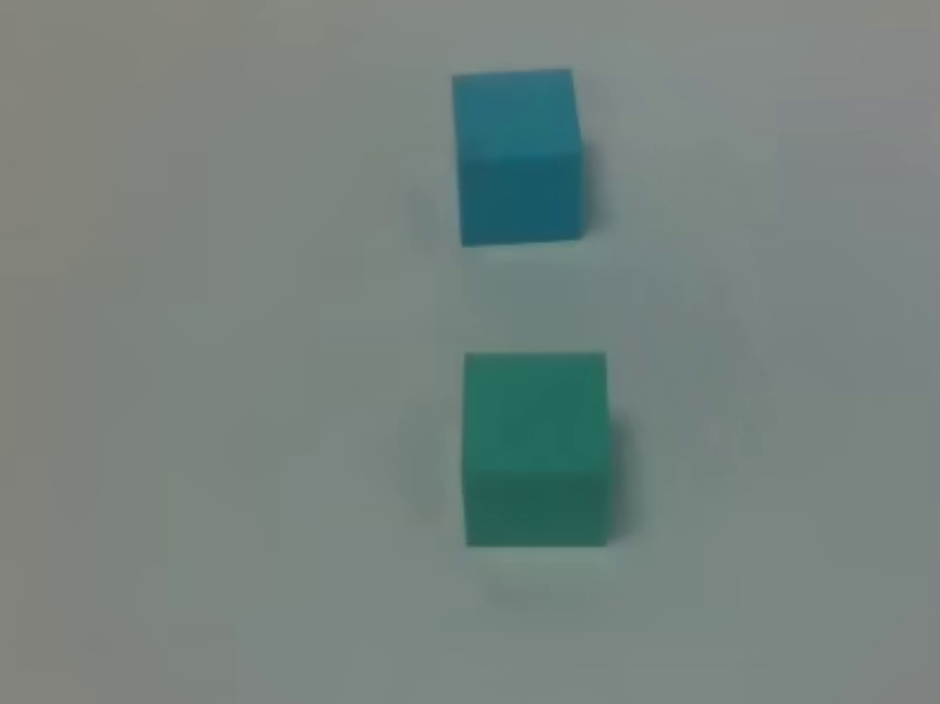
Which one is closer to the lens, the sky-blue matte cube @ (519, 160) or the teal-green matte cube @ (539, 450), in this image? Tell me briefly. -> Looks like the teal-green matte cube.
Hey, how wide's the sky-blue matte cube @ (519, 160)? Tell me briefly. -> Just about 1.6 inches.
